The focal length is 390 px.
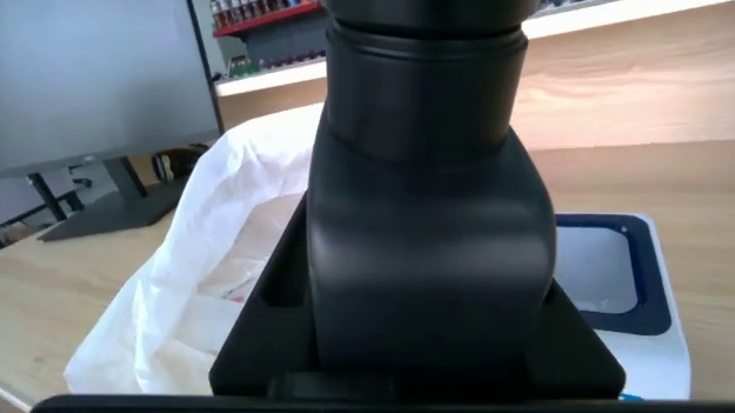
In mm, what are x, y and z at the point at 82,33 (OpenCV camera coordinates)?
(-460, -280, 624)

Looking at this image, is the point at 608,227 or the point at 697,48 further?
the point at 697,48

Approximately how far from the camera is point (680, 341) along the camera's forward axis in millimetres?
167

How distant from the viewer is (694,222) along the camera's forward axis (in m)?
0.332

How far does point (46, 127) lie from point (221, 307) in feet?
1.993

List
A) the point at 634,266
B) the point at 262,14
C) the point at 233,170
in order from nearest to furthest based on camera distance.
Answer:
the point at 634,266, the point at 233,170, the point at 262,14

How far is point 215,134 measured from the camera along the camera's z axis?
24.72 inches

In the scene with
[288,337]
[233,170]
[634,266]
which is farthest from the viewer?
[233,170]

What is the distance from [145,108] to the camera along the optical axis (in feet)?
2.134

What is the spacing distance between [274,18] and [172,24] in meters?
1.979

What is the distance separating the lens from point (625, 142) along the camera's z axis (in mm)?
486

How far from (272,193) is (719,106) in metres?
0.524

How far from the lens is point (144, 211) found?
689 millimetres

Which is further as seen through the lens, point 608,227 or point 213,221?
point 213,221

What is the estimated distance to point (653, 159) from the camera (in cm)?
44.6

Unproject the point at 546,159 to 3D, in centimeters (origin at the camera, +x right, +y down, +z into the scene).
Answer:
(23.7, -6.2, 51.3)

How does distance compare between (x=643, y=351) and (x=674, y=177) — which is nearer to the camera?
(x=643, y=351)

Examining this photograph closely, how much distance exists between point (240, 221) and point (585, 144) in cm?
45.1

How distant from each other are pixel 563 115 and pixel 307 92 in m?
0.383

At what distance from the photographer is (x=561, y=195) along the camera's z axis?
0.422 metres

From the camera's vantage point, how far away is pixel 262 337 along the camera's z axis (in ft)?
0.240

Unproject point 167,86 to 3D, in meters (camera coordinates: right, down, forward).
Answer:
(-0.326, -0.196, 0.631)

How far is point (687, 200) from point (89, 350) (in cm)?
53.3
